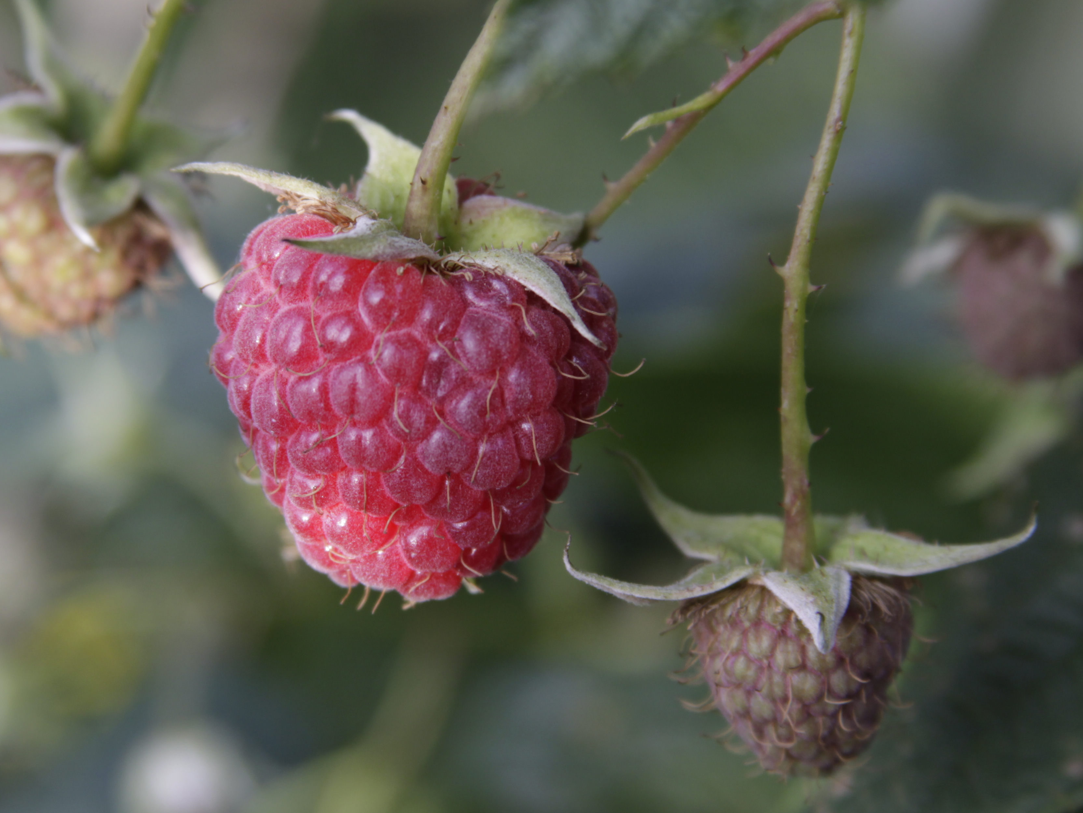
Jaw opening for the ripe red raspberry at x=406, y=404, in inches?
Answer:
0.8
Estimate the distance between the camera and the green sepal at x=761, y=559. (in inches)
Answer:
3.6
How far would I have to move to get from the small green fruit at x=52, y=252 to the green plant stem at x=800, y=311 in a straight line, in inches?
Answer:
1.7
